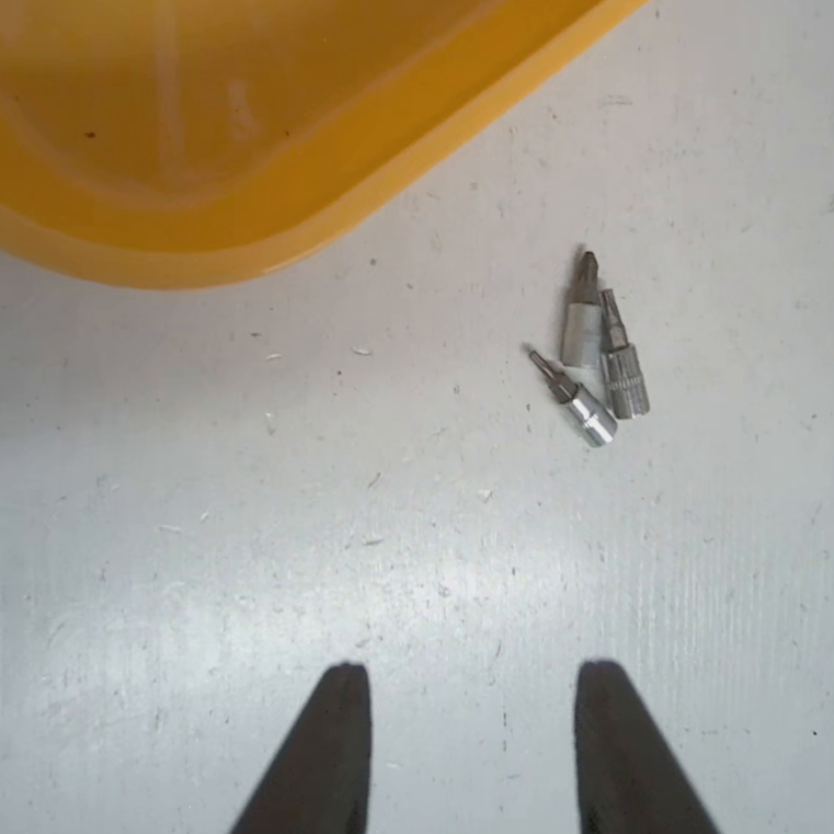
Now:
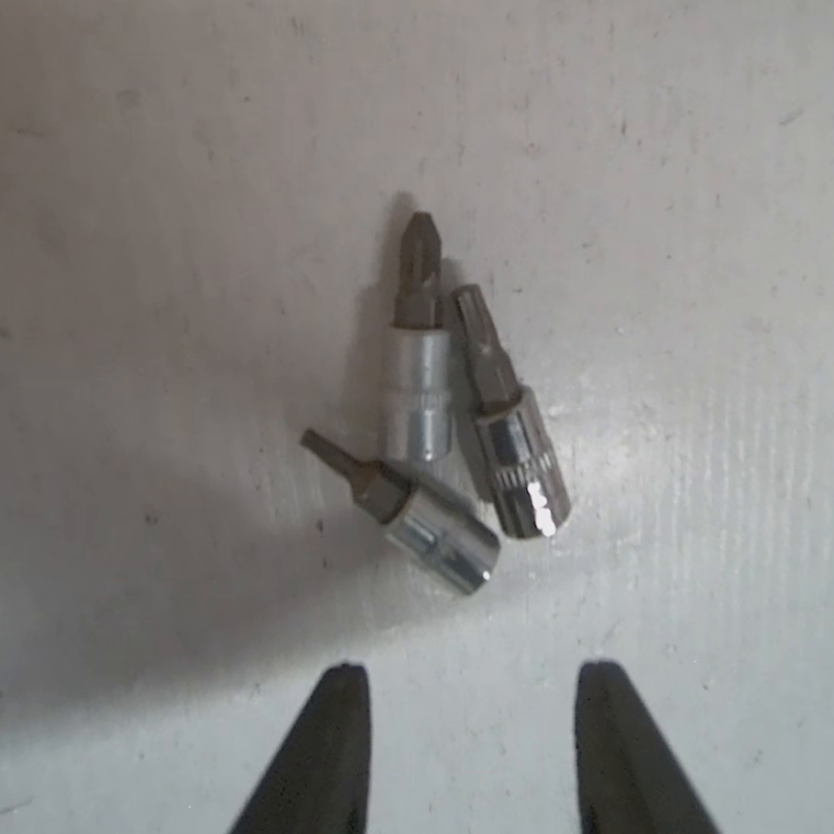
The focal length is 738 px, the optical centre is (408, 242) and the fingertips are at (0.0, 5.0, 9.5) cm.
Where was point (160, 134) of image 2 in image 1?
[483, 203]
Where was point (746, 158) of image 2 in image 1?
[726, 246]
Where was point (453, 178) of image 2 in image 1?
[599, 238]
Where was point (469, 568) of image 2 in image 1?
[598, 435]
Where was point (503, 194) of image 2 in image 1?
[620, 249]
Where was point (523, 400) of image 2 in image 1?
[628, 348]
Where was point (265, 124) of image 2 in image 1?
[524, 204]
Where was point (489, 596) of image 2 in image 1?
[604, 456]
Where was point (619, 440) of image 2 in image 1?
[668, 381]
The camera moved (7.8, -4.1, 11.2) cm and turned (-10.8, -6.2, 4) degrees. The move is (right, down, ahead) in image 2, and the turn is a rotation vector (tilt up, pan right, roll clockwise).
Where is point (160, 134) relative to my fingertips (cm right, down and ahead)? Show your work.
Match in image 1: (483, 203)
Lens distortion: small
Without the rotation = (483, 203) rotated by (10.8, 6.2, -4) degrees = (560, 50)
Shift in x = 560 − 160 = 400 px
Pixels from centre = 560 − 408 = 152 px
Depth = (focal length × move right − pixels from centre × move ahead) ÷ shift = (738 × 7.8 − 152 × 11.2) ÷ 400 = (5756.4 − 1702.4) ÷ 400 = 4054 ÷ 400 = 10.1 cm
Right of the camera = (x − centre x) × depth ÷ focal length = (160 − 408) × 10.1 ÷ 738 = -3.4 cm
Down from the camera = (y − centre y) × depth ÷ focal length = (134 − 242) × 10.1 ÷ 738 = -1.5 cm
From the fingertips = (right, down, depth) − fingertips = (-3.4, -1.5, 10.1) − (0.0, 5.0, 9.5) = (-3.4, -6.5, 0.6) cm
Would the fingertips close on that exact spot? no
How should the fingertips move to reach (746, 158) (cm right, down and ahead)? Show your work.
Match in image 1: (726, 246)
Lens distortion: small, but non-square pixels can throw off triangulation
Estimated depth ≈ 12.5 cm
Right of the camera = (x − centre x) × depth ÷ focal length = (746 − 408) × 12.5 ÷ 738 = 5.7 cm
Down from the camera = (y − centre y) × depth ÷ focal length = (158 − 242) × 12.5 ÷ 738 = -1.4 cm
From the fingertips = (right, down, depth) − fingertips = (5.7, -1.4, 12.5) − (0.0, 5.0, 9.5) = (5.7, -6.4, 3.0) cm
Would the fingertips close on that exact spot? no
